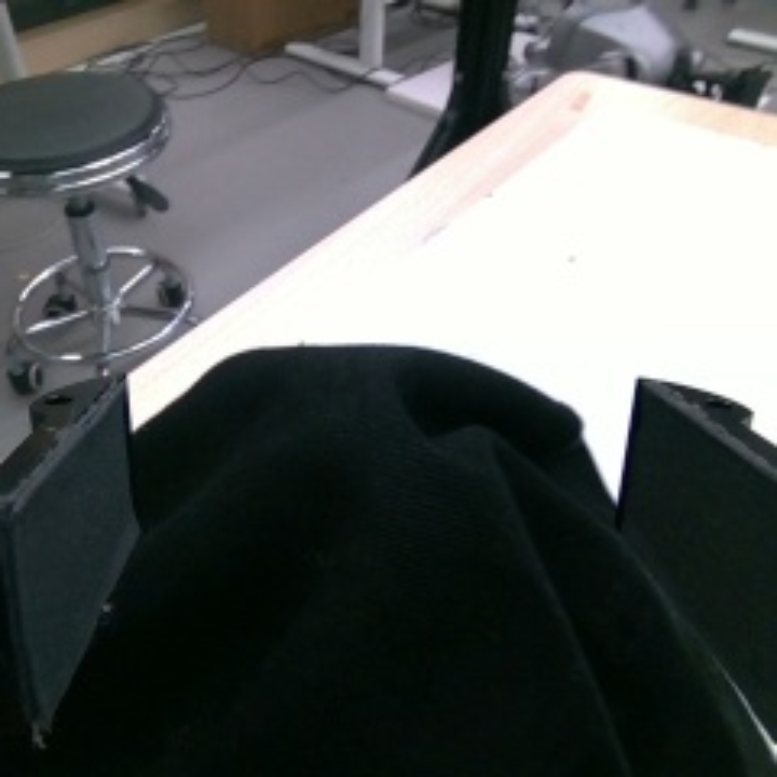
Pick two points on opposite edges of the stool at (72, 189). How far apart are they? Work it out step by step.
True size ≈ 47.2 cm
Opposite edges: (41, 76), (119, 357)
Apparent size = √((119 − 41)² + (357 − 76)²) = 292 px
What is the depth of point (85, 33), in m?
2.405
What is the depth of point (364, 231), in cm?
48.5
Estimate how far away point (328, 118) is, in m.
2.069
